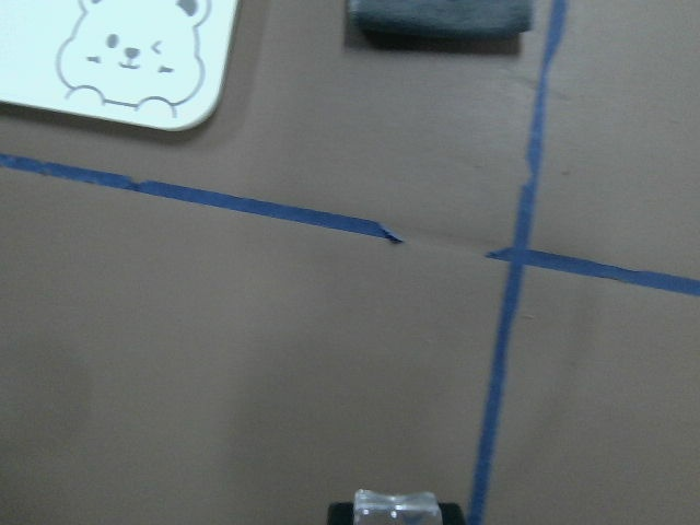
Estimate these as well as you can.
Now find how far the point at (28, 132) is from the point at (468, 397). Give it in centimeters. 36.0 centimeters
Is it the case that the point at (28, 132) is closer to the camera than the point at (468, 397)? no
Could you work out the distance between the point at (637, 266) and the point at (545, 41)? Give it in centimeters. 15.6 centimeters
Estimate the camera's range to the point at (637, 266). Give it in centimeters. 31.2 centimeters
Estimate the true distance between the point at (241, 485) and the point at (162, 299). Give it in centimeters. 13.4 centimeters
